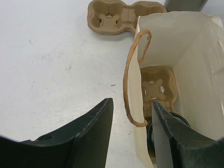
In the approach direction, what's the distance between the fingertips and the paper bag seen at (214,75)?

approx. 10.9 centimetres

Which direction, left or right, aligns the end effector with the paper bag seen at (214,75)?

right

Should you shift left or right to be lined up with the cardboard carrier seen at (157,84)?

right

